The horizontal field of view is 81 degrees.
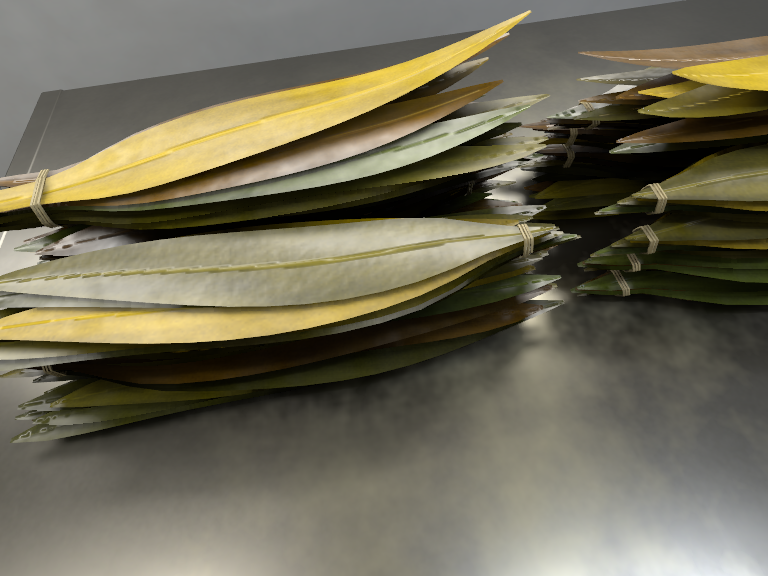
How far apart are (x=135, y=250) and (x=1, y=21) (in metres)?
1.100

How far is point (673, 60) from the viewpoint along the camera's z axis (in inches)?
12.92

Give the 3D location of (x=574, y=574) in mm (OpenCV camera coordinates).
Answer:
(112, 168, 266)

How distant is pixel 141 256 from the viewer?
0.931 ft

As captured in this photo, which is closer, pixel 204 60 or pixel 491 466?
pixel 491 466

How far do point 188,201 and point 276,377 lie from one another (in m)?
0.130

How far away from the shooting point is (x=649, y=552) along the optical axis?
10.65 inches

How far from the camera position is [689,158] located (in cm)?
39.8

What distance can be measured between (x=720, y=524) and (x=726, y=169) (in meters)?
0.228

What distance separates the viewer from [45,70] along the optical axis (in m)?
1.066

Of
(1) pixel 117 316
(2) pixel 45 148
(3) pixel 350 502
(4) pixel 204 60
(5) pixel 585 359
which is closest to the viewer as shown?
(1) pixel 117 316

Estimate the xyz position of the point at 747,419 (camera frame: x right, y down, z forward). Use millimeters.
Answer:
(250, 90, 311)

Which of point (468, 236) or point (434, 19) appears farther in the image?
point (434, 19)

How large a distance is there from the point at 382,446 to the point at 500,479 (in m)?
0.081

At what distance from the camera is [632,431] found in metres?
0.310

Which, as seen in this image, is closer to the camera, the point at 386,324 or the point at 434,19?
the point at 386,324

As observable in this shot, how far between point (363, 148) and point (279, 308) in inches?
4.71

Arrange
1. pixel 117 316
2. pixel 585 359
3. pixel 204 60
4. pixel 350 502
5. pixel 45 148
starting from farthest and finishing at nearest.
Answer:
pixel 204 60, pixel 45 148, pixel 585 359, pixel 350 502, pixel 117 316

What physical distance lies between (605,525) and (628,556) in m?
0.019

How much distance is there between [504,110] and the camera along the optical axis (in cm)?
30.5

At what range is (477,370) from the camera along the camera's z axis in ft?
1.118

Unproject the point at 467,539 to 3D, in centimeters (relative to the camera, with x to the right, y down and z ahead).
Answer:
(5.1, 15.5, 27.9)

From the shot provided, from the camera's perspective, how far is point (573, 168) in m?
0.423
